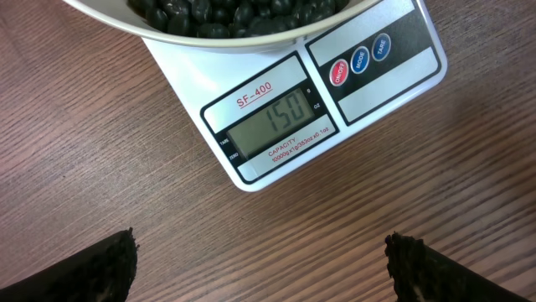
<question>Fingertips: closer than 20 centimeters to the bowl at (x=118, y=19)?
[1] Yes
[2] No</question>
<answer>[1] Yes</answer>
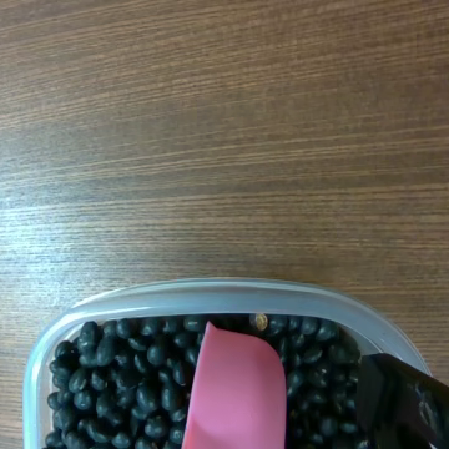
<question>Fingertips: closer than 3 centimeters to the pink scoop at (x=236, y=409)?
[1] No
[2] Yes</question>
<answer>[1] No</answer>
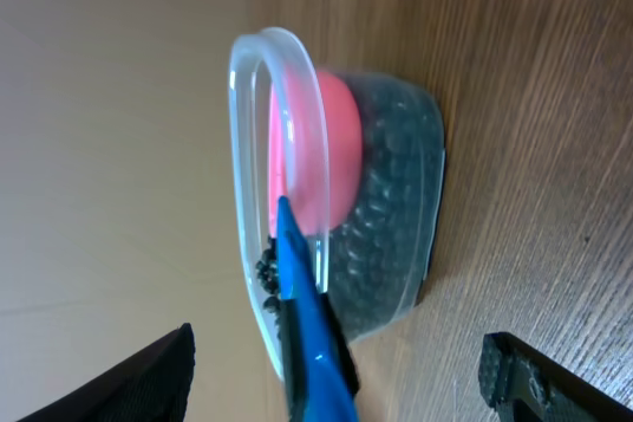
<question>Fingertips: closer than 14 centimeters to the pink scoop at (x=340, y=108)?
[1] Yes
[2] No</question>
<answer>[1] Yes</answer>
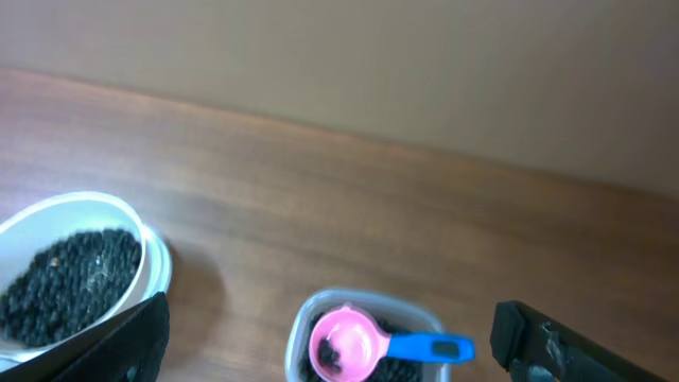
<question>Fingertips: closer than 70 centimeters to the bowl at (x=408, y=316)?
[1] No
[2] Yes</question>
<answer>[2] Yes</answer>
